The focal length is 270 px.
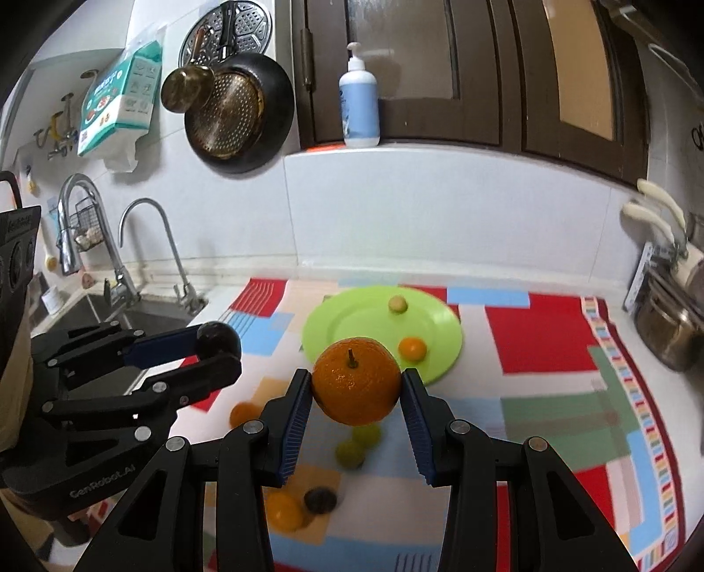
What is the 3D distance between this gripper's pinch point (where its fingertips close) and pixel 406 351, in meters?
0.205

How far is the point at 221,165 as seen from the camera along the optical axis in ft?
1.266

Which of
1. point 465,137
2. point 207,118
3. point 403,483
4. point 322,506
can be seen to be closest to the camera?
point 322,506

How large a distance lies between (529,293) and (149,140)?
2.774 feet

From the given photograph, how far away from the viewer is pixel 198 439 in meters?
0.243

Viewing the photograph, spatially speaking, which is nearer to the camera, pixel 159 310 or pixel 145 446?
pixel 145 446

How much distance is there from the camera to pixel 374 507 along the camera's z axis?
0.619ft

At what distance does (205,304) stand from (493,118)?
2.135 ft

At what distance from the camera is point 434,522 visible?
17.0 centimetres

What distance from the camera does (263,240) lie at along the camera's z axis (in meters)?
0.490

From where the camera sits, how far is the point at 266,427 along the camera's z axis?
7.4cm

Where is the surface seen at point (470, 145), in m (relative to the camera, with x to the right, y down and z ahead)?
(0.198, -0.272, 0.380)

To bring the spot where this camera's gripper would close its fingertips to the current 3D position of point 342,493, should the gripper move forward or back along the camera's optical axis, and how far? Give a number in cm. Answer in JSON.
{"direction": "forward", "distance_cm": 7.2}

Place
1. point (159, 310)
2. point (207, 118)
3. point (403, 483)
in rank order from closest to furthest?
point (403, 483) < point (207, 118) < point (159, 310)

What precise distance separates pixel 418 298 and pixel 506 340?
155mm

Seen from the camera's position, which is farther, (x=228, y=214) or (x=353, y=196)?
(x=228, y=214)

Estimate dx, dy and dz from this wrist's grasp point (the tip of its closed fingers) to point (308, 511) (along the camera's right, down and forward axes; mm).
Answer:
(-43, 148, 56)

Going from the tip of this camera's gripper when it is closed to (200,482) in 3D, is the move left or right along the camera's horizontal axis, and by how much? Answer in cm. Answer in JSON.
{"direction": "left", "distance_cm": 4.8}

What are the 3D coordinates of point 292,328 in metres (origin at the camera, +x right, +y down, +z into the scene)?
(-0.097, 0.040, 0.408)

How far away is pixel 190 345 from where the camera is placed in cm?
13.7

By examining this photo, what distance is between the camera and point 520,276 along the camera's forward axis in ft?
1.365

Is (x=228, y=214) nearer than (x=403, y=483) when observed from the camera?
No

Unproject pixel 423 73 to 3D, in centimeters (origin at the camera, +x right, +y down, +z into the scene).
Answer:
(11.9, -40.2, 33.7)

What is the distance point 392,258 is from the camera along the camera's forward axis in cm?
46.2

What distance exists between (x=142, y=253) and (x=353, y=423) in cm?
77.7

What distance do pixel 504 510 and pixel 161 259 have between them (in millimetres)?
822

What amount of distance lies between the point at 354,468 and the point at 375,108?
18.65 inches
